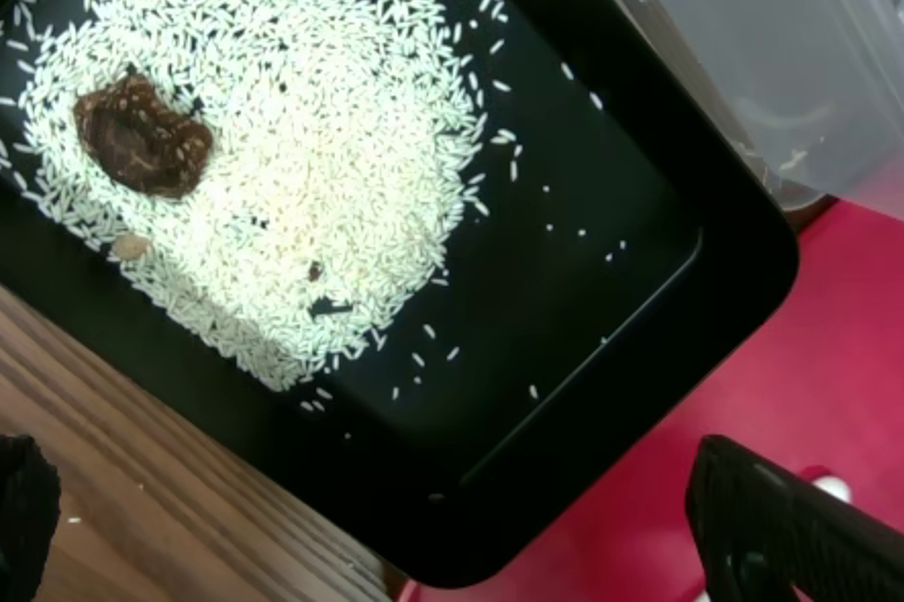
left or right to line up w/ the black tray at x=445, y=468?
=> Right.
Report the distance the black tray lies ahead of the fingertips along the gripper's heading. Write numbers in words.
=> Fourteen centimetres.
